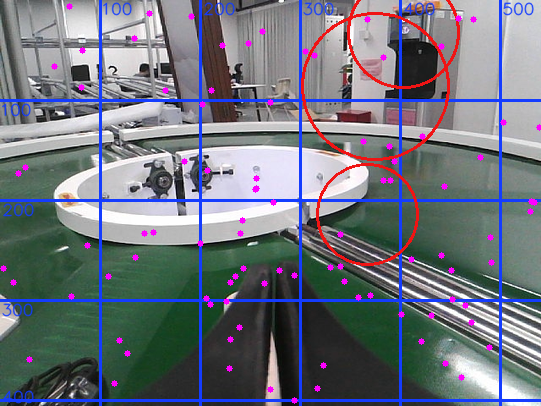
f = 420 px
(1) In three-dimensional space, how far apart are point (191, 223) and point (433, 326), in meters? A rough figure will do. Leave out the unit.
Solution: 0.36
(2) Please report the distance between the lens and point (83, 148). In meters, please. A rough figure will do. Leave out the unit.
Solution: 1.44
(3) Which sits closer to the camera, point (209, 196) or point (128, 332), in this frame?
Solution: point (128, 332)
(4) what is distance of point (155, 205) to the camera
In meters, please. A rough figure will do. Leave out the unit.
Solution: 1.08
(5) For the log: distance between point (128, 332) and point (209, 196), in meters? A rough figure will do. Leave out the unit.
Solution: 0.75
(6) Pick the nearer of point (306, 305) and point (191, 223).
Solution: point (306, 305)
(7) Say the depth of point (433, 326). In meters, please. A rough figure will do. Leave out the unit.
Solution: 0.43
